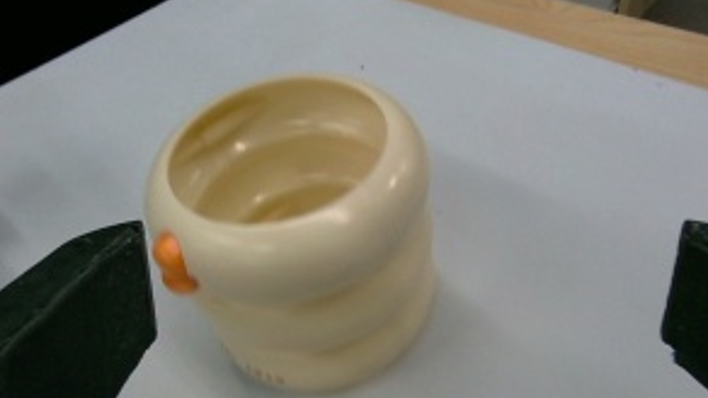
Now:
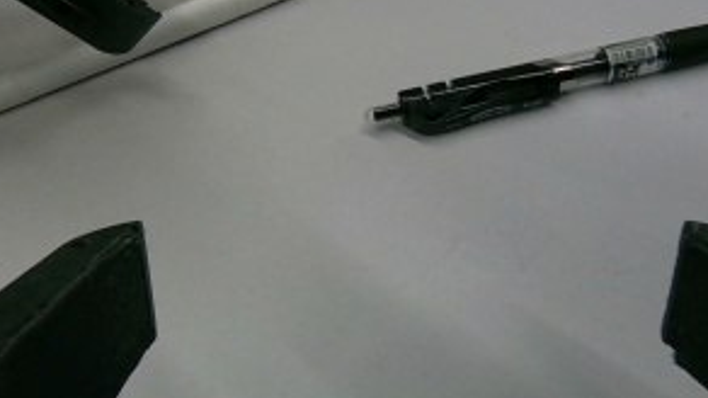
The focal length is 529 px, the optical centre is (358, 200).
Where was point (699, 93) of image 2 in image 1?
out of view
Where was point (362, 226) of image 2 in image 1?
out of view
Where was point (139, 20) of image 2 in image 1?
moved
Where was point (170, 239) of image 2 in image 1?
out of view
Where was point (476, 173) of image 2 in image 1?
out of view
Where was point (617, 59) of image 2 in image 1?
out of view
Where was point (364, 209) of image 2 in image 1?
out of view
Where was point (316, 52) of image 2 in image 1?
out of view
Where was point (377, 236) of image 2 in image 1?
out of view
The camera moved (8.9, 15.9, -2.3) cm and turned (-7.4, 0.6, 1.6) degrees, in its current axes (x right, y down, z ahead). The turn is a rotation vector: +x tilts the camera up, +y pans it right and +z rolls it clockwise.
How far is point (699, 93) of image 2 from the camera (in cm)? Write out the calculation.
Same point in image 1: out of view, so can't triangulate
Depth by eye ≈ 16.3 cm
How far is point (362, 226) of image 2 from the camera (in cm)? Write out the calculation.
Same point in image 1: out of view, so can't triangulate
Depth by eye ≈ 15.2 cm
